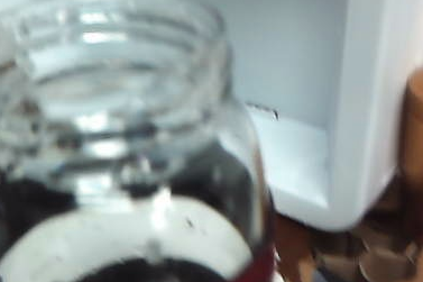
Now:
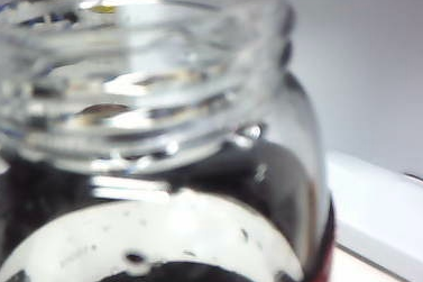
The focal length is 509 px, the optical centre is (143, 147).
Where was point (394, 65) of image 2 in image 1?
[225, 3]
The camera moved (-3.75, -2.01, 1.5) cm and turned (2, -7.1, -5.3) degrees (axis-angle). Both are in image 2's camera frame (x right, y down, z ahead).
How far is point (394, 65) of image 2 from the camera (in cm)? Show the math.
In image 1: (225, 3)
Lens distortion: small
Without the rotation = (225, 3) rotated by (-2, 7.1, 5.3) degrees = (303, 29)
Shift in x = 303 − 394 = -91 px
Pixels from centre = 303 − 143 = 160 px
Depth = (focal length × move right − pixels from centre × move ahead) / shift = (509 × (-3.75) − 160 × 1.5) / (-91) = (-1908.75 − 240) / (-91) = -2148.75 / (-91) = 23.6 cm
